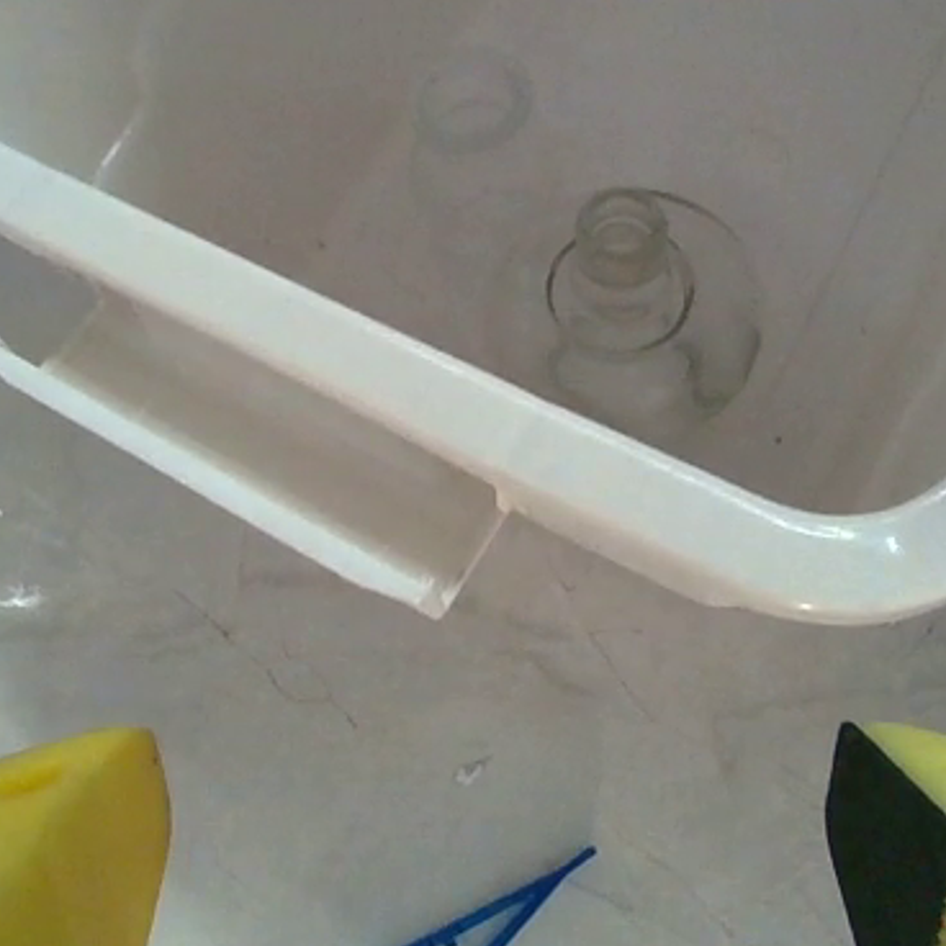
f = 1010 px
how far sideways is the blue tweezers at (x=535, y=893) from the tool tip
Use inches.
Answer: 0.5 in to the right
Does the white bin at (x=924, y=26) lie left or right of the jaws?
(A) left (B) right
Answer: B
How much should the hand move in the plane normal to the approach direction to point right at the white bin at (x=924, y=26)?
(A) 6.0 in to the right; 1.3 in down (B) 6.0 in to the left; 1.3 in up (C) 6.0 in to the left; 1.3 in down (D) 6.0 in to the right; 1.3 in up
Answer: D
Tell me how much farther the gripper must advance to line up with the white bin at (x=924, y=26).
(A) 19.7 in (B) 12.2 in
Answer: B
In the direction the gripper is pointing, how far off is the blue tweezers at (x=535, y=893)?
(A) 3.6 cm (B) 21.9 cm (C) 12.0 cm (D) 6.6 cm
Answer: C
